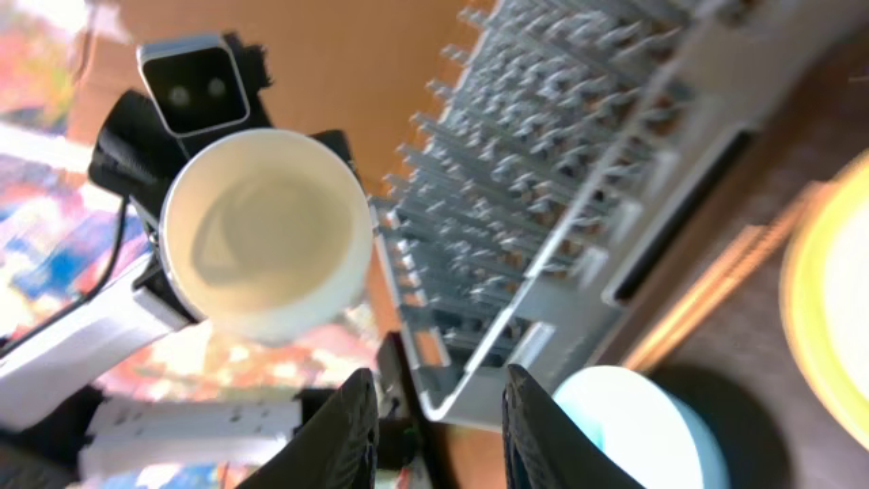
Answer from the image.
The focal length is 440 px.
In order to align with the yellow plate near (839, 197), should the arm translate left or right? Right.
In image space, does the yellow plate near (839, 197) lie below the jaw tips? No.
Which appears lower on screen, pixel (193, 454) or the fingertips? Pixel (193, 454).
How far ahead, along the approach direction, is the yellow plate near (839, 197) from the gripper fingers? 15.4 centimeters.
